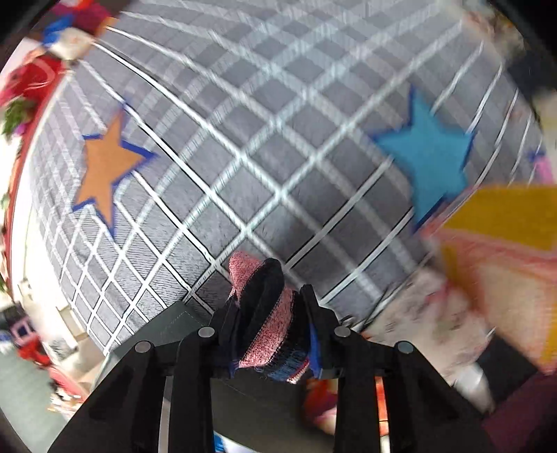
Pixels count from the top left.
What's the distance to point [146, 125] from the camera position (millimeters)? 171mm
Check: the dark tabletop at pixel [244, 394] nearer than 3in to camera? No
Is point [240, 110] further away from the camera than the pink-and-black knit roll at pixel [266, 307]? Yes
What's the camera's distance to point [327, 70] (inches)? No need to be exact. 6in
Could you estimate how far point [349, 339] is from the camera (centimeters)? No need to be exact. 7cm
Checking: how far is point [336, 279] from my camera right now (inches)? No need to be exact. 7in
